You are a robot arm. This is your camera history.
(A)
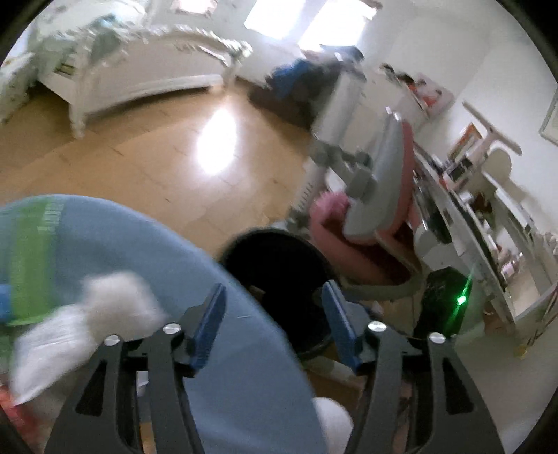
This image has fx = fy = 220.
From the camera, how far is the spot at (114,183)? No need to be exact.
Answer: 0.83 metres
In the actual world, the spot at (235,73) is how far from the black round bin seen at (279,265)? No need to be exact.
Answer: 2.54 metres
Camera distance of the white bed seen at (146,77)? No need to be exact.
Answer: 1.07 metres
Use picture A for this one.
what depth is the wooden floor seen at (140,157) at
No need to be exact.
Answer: 1.00 metres
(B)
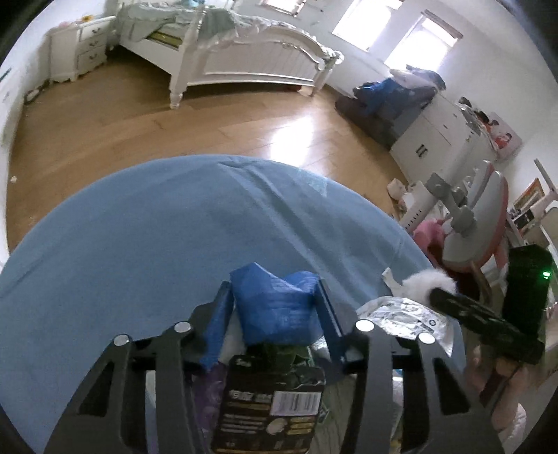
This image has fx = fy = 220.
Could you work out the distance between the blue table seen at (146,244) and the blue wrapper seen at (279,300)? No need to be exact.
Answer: 0.09 metres
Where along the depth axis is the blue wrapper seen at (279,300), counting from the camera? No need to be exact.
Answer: 0.10 metres
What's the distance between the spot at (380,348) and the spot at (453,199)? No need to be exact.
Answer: 0.79 metres
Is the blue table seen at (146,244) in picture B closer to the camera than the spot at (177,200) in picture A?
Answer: yes
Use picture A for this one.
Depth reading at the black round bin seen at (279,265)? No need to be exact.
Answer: 0.54 metres
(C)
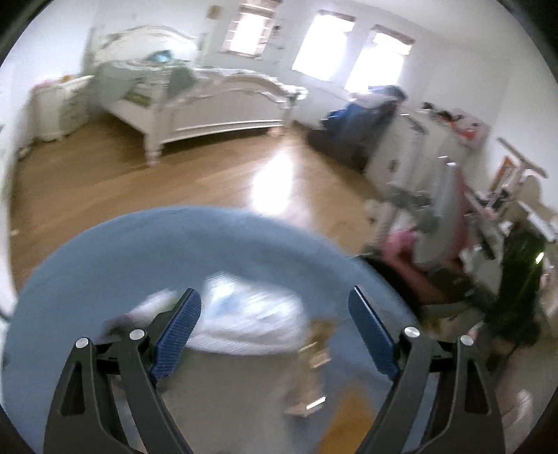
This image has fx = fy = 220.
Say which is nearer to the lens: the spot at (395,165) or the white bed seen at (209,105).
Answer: the white bed seen at (209,105)
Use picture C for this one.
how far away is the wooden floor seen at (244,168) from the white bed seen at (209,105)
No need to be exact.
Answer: 0.58 metres
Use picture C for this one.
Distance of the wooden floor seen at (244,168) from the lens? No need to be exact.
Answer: 1.64 metres
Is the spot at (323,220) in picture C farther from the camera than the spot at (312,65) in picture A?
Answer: no
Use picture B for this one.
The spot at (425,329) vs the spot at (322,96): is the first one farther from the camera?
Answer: no
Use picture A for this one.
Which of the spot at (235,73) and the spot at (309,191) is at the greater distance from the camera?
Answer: the spot at (235,73)
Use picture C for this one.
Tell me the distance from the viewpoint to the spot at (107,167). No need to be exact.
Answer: 1.12 metres
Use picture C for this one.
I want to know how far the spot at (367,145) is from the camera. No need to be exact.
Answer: 2.52 metres
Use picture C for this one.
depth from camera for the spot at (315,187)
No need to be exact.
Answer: 1.80 metres
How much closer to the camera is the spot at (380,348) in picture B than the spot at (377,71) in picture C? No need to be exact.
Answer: 2.23 metres
